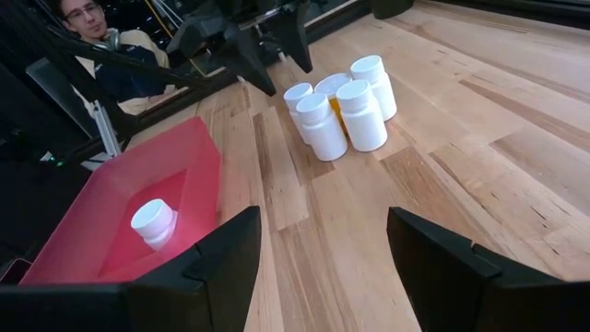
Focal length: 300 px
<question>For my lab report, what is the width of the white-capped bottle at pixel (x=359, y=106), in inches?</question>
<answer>1.5 in or so.</answer>
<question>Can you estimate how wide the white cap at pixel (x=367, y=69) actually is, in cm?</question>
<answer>The white cap at pixel (x=367, y=69): about 3.4 cm.</answer>
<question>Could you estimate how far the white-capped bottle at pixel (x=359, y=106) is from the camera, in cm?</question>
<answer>Roughly 29.7 cm from the viewpoint.</answer>
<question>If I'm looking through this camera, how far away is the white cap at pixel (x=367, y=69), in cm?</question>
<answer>32.4 cm, roughly.</answer>
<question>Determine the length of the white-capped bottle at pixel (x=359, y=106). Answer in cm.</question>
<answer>Probably 7.5 cm.</answer>
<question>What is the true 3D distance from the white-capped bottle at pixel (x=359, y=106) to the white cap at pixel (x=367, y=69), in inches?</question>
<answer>That's roughly 2.2 in.</answer>
